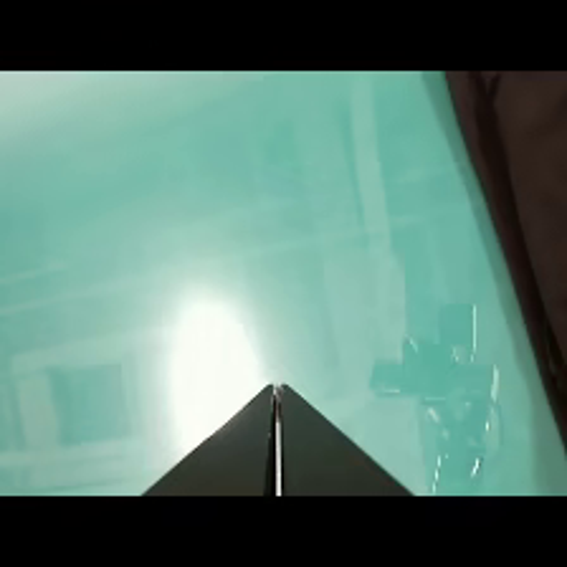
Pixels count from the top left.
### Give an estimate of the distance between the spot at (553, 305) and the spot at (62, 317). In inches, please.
They're about 13.2 in apart.

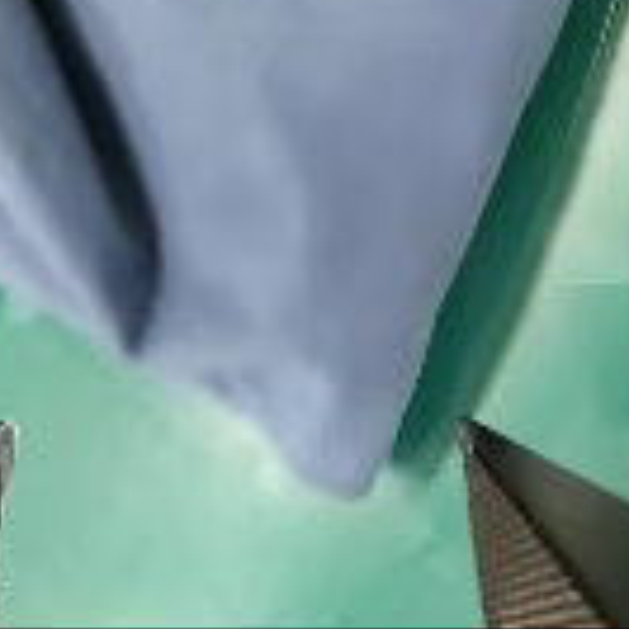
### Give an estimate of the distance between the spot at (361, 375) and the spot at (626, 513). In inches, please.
They're about 5.3 in apart.

